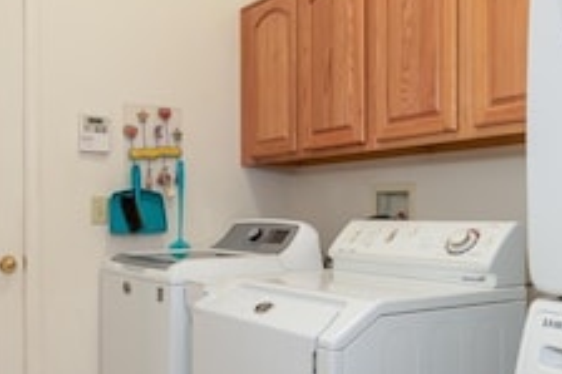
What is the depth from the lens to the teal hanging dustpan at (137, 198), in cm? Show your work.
Edges: (137, 164), (137, 234)
Real size across the view ≈ 28.1 cm
Size in the image = 234 - 164 = 70 px
Focal length ≈ 630 px
Depth = focal length × real size / size in the image = 630 × 28.1 / 70 = 252.9 cm
